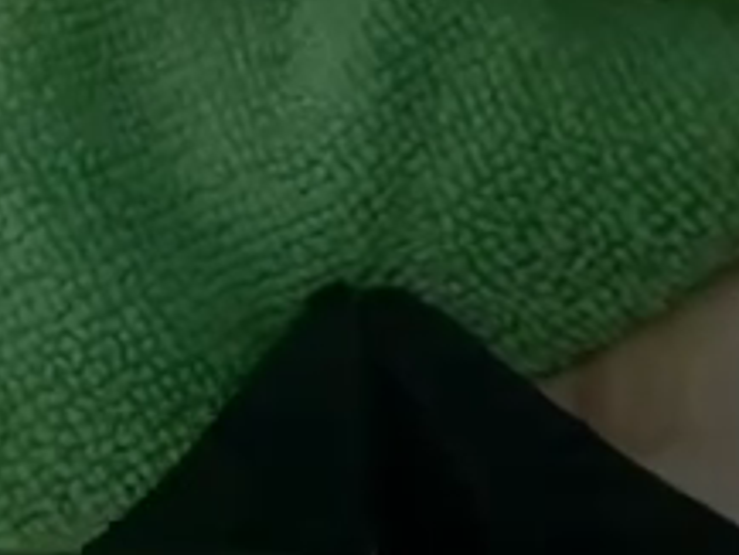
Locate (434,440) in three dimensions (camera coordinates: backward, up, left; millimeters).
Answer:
(-78, -11, -4)

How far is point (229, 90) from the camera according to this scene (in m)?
0.115

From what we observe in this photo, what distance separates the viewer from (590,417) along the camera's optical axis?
106mm

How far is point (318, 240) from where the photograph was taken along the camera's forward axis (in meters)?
0.109

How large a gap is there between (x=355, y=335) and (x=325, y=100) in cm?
2.7

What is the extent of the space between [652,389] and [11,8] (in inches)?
3.05

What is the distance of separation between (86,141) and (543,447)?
6.2 cm

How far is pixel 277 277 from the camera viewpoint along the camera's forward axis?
0.358ft

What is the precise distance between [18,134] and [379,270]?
0.041 meters

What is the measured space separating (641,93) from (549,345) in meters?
0.025

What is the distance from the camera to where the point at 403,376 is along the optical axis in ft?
0.285

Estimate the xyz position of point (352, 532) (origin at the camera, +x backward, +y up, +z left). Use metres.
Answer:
(-0.064, -0.014, 0.001)

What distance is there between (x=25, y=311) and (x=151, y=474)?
0.021m

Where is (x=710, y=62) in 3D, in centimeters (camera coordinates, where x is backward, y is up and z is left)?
(-10.5, 2.0, -3.2)

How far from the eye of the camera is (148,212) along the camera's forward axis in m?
0.112

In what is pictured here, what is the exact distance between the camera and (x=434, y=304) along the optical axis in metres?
0.106

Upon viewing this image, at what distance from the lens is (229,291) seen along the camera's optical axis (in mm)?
110

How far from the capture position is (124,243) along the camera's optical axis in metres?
0.111
